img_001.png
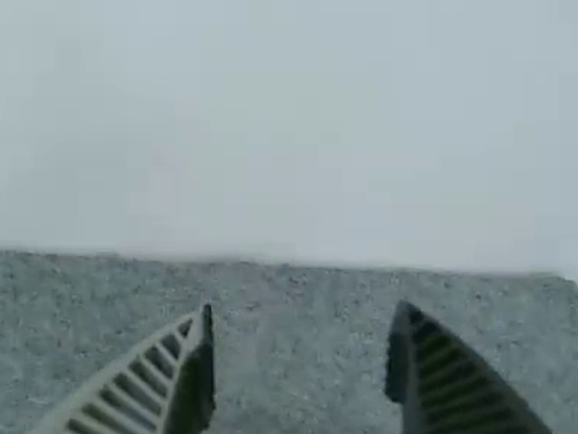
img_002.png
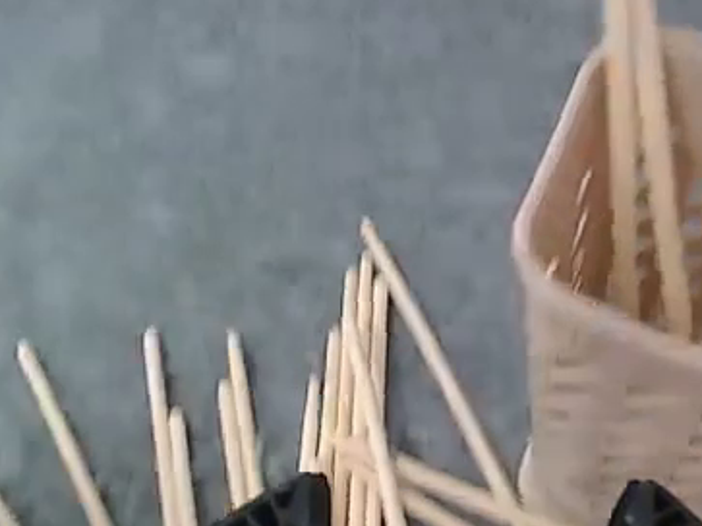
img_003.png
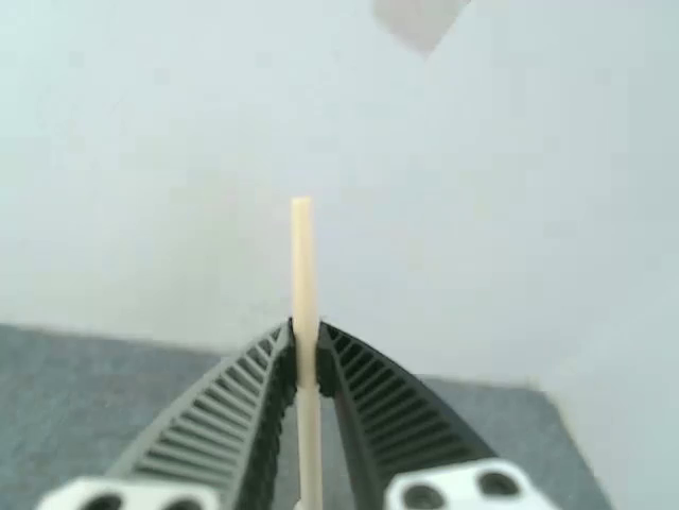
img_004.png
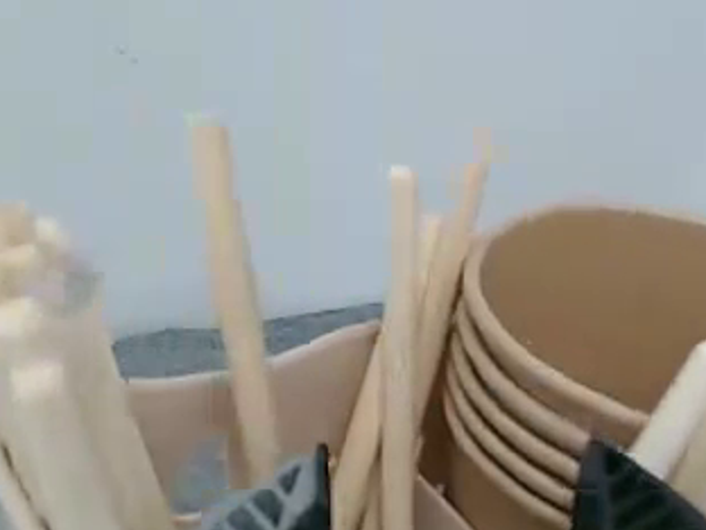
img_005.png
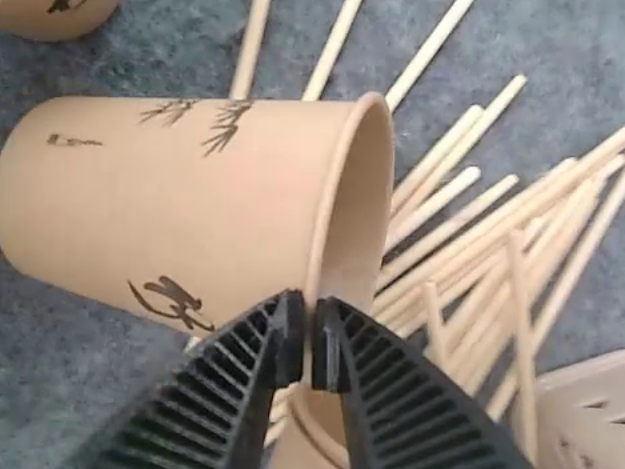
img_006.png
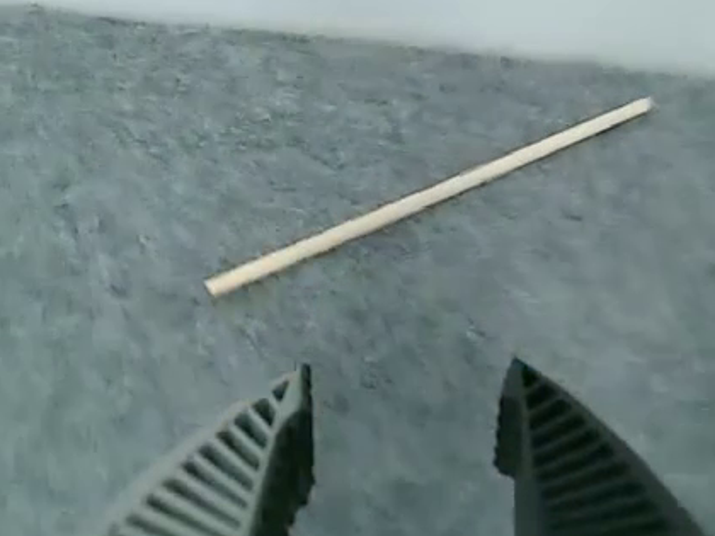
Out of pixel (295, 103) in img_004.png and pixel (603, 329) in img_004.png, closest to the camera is pixel (603, 329) in img_004.png.
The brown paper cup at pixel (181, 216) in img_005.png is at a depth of 0.15 metres.
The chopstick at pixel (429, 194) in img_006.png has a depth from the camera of 0.26 metres.
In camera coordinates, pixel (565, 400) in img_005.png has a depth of 0.24 metres.
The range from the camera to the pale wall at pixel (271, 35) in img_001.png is 0.38 metres.
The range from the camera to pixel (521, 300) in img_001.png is 0.66 metres.
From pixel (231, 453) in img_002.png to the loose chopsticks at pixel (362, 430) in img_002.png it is 0.05 metres.
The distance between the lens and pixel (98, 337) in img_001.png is 0.42 metres.
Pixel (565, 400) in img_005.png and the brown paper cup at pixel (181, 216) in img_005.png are 0.17 metres apart.
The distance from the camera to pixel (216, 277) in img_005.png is 0.15 metres.
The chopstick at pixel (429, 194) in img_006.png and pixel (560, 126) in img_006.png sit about 0.07 metres from each other.
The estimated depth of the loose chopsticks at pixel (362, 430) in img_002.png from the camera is 0.31 metres.
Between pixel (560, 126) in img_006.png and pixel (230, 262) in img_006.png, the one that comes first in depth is pixel (230, 262) in img_006.png.
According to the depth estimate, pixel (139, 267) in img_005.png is 0.16 metres from the camera.
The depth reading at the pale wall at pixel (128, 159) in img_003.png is 0.35 metres.
